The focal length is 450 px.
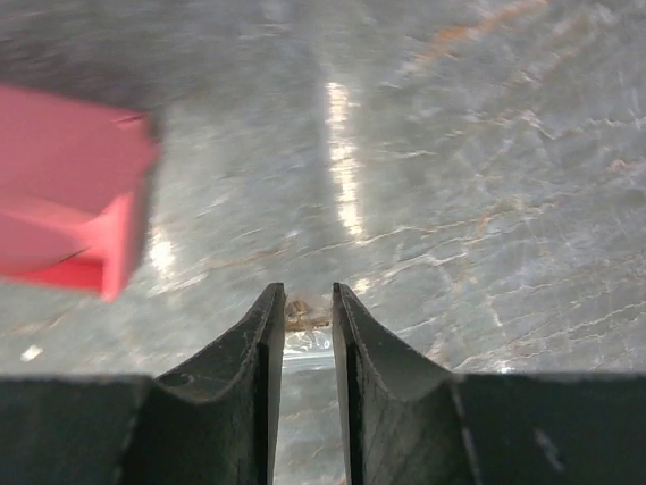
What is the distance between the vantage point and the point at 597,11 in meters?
0.191

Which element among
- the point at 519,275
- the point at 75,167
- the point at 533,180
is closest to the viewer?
the point at 75,167

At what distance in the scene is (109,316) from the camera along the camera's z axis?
0.230 meters

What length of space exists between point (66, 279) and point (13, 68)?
9.4cm

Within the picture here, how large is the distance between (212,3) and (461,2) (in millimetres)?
103

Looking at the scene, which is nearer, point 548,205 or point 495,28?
point 495,28

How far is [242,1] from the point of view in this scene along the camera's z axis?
0.584ft

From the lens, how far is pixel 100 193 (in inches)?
8.02

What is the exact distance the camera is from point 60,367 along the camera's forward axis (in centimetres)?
24.0

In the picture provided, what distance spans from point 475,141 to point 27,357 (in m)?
0.258

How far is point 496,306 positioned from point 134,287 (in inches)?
7.65

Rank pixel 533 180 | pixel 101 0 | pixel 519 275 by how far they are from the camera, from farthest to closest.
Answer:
pixel 519 275, pixel 533 180, pixel 101 0

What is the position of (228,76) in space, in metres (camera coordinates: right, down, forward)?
(-0.041, -0.071, 0.189)

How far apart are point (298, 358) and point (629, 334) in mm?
195

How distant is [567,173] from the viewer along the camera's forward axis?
0.719 feet

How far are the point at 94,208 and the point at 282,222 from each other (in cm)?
8.9

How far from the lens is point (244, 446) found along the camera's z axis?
65 millimetres

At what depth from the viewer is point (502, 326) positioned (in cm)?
25.3

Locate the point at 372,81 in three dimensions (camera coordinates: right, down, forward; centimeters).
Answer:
(2.2, -7.1, 19.5)

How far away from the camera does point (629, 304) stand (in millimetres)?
254

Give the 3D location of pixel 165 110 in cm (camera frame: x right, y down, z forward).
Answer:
(-6.9, -5.8, 19.2)

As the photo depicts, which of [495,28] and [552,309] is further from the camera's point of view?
[552,309]

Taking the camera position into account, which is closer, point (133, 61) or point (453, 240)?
point (133, 61)
